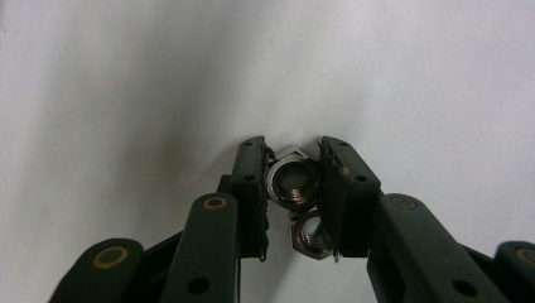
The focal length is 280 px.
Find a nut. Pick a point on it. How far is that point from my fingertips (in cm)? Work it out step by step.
Where the fingertips would meet: pixel (290, 169), depth ≈ 11.4 cm
Nut: pixel (311, 239), depth ≈ 9.0 cm
Forward = object depth − fingertip depth = 9.0 − 11.4 = -2.4 cm
Right of the fingertips ≈ 0.5 cm
Down from the fingertips ≈ 2.1 cm
Total distance = √(forward² + right² + down²) = √((-2.4)² + 0.5² + 2.1²) = 3.2 cm
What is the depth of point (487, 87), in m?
0.102
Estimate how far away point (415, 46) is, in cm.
9.9
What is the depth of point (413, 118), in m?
0.105
